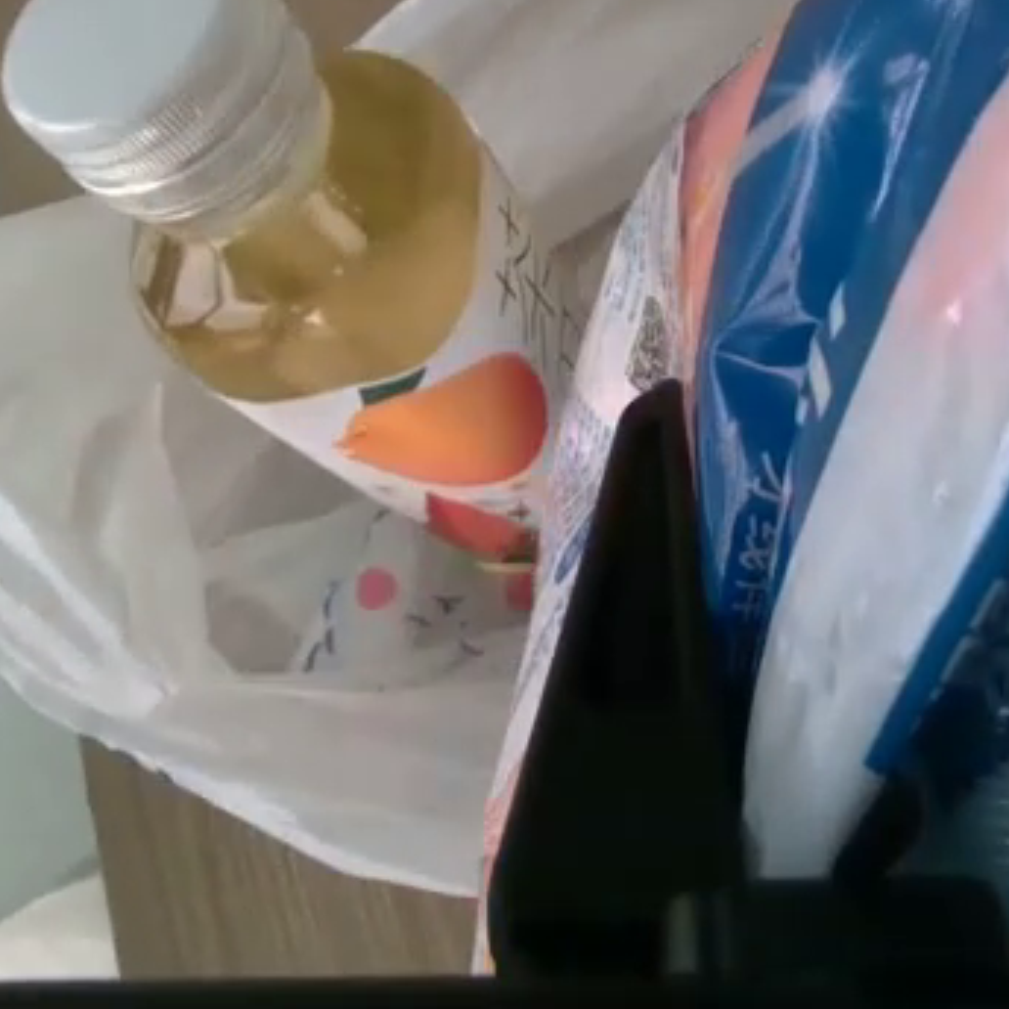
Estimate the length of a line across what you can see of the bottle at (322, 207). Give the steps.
True span ≈ 6.4 cm
Opposite edges: (210, 388), (410, 67)
Apparent span = √((410 − 210)² + (388 − 67)²) = 378 px
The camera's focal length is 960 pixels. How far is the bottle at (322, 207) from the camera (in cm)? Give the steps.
Distance = focal length × true span ÷ apparent span = 960 × 6.4 ÷ 378 = 16.3 cm
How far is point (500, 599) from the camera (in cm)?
26.0
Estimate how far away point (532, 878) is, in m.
0.068
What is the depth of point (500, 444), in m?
0.191
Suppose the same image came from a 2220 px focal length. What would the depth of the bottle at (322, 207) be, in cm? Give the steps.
Distance = focal length × true span ÷ apparent span = 2220 × 6.4 ÷ 378 = 37.6 cm
